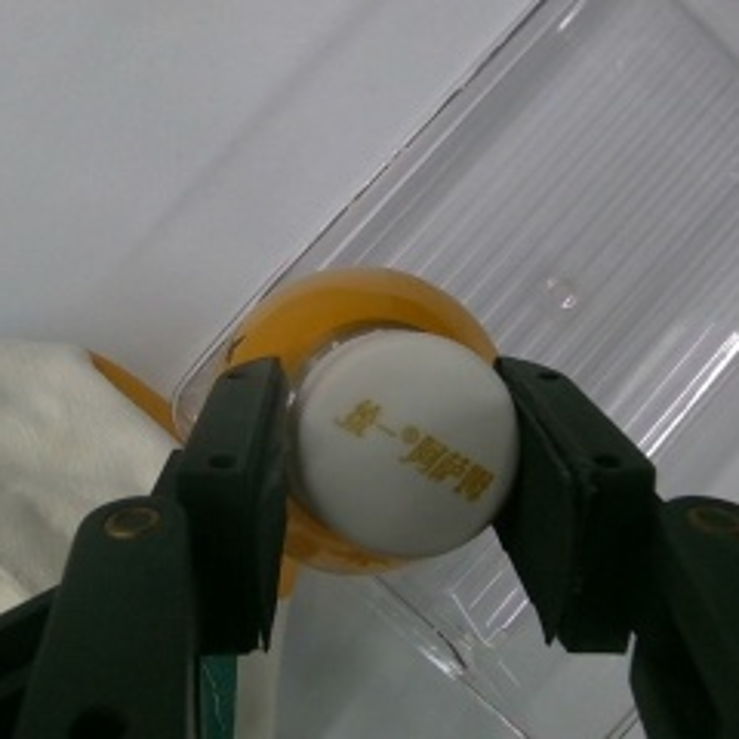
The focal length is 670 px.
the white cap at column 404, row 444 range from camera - 0.09 metres
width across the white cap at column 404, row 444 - 0.03 metres
